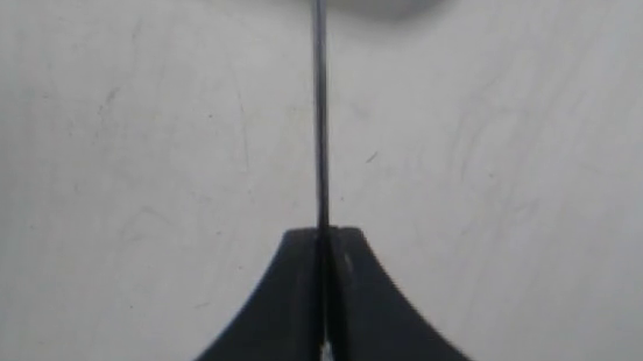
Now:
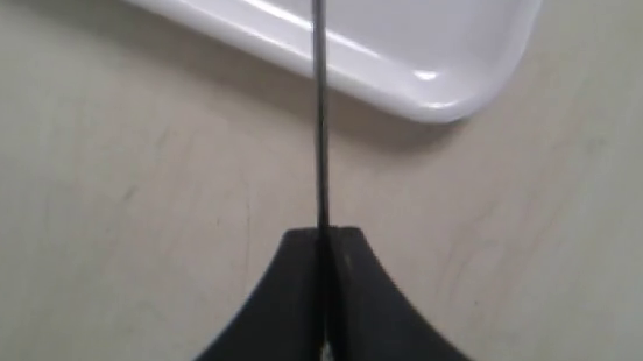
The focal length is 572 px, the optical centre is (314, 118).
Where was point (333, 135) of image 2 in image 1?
[323, 9]
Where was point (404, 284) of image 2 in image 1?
[416, 161]
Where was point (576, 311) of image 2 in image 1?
[599, 171]
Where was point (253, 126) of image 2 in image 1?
[232, 7]
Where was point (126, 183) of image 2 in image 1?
[101, 83]
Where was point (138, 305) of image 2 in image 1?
[137, 210]
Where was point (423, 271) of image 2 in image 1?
[434, 146]
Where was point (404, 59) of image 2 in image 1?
out of view
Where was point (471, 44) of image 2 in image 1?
out of view
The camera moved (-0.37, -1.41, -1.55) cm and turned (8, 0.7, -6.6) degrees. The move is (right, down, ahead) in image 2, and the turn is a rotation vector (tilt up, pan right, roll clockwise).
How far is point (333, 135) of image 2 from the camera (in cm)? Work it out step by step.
In image 1: (323, 9)
Lens distortion: small
Without the rotation = (323, 9) rotated by (-8, -0.7, 6.6) degrees = (324, 91)
Disparity in y = 91 − 135 = -44 px
Pixels from centre = 91 − 118 = -27 px
Depth = (focal length × move down − pixels from centre × move ahead) ÷ disparity = (572 × (-1.41) − (-27) × (-1.55)) ÷ (-44) = (-806.52 − 41.85) ÷ (-44) = -848.37 ÷ (-44) = 19.3 cm
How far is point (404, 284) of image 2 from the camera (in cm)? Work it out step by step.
In image 1: (416, 161)
Lens distortion: small
Without the rotation = (416, 161) rotated by (-8, -0.7, 6.6) degrees = (401, 254)
Disparity in y = 254 − 284 = -30 px
Pixels from centre = 254 − 118 = 136 px
Depth = (focal length × move down − pixels from centre × move ahead) ÷ disparity = (572 × (-1.41) − 136 × (-1.55)) ÷ (-30) = (-806.52 − (-210.8)) ÷ (-30) = -595.72 ÷ (-30) = 19.9 cm
